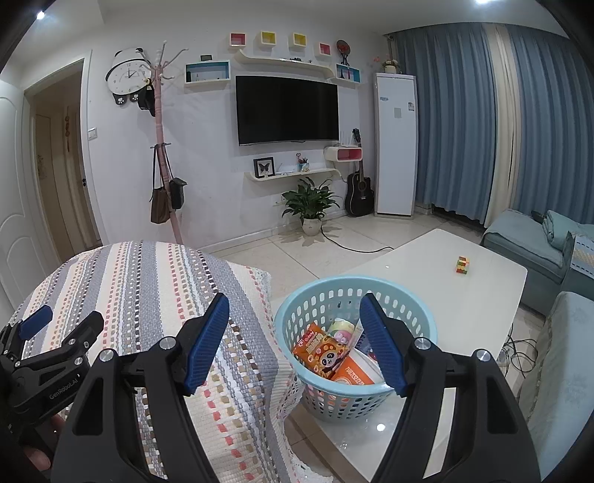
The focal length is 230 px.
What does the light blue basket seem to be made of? Plastic
Depth-wise, how much farther is the white coffee table located at (x=479, y=297) than the orange panda snack bag located at (x=322, y=350)? Reply in plain English. My estimate is 9.9 inches.
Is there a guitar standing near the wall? Yes, there is.
Can you tell me which is farther away, the spot located at (x=356, y=372) or the potted plant located at (x=309, y=208)? Reply in plain English. The potted plant sits farther back.
Based on this photo, what's the distance between the white coffee table located at (x=479, y=297) and the potted plant located at (x=309, y=208)? Reply in plain English. Straight line: 62.0 inches.
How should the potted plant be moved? Hold it by the pot and keep it upright so the leaves aren't damaged and the soil doesn't spill.
